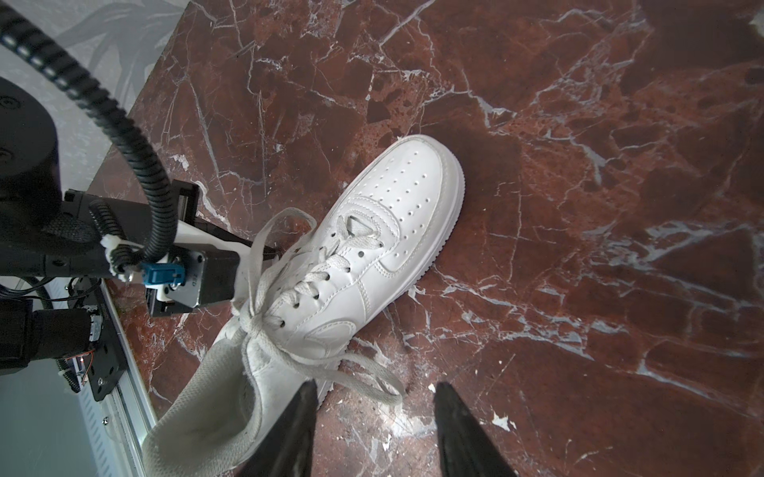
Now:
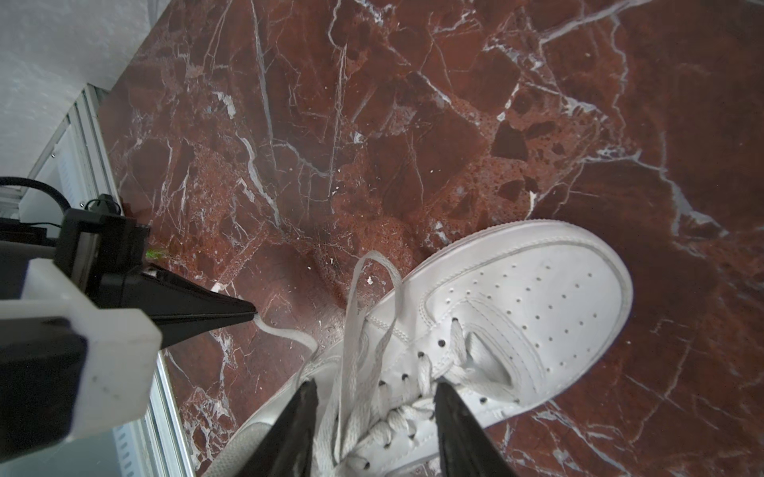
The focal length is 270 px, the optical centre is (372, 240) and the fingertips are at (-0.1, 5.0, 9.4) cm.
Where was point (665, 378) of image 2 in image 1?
[514, 223]
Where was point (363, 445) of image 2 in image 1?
[275, 305]
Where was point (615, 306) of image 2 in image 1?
[437, 167]
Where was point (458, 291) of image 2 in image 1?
[343, 202]
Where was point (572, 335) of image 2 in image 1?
[411, 193]
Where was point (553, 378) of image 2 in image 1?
[406, 224]
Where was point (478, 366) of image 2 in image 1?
[355, 235]
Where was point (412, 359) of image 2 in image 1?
[315, 254]
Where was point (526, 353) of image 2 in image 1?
[381, 212]
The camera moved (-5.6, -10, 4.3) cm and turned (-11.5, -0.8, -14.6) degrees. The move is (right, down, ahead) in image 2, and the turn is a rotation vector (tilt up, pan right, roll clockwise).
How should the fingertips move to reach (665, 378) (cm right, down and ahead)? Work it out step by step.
Match in image 1: (514, 223)
Lens distortion: small
Without the rotation = (514, 223) rotated by (11.5, 0.8, 14.6) degrees = (528, 206)
Parallax in y = 206 − 378 = -172 px
Pixels from centre = 206 − 240 = -34 px
Depth = (focal length × move down − pixels from centre × move ahead) / parallax = (270 × (-10) − (-34) × 4.3) / (-172) = (-2700 − (-146.2)) / (-172) = -2553.8 / (-172) = 14.8 cm
Right of the camera ≈ 16.2 cm
Down from the camera ≈ 7.1 cm
Offset = (right, down, depth) − fingertips = (16.2, 7.1, 14.8) − (-0.1, 5.0, 9.4) = (16.3, 2.1, 5.4) cm
Between the fingers? no
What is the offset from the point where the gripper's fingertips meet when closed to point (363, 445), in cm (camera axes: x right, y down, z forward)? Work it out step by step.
Match in image 1: (275, 305)
Lens distortion: small
Without the rotation = (275, 305) rotated by (11.5, 0.8, 14.6) degrees = (275, 225)
Parallax in y = 225 − 445 = -220 px
Pixels from centre = 225 − 240 = -15 px
Depth = (focal length × move down − pixels from centre × move ahead) / parallax = (270 × (-10) − (-15) × 4.3) / (-220) = (-2700 − (-64.5)) / (-220) = -2635.5 / (-220) = 12.0 cm
Right of the camera ≈ -0.4 cm
Down from the camera ≈ 8.6 cm
Offset = (right, down, depth) − fingertips = (-0.4, 8.6, 12.0) − (-0.1, 5.0, 9.4) = (-0.3, 3.6, 2.6) cm
Between the fingers? no
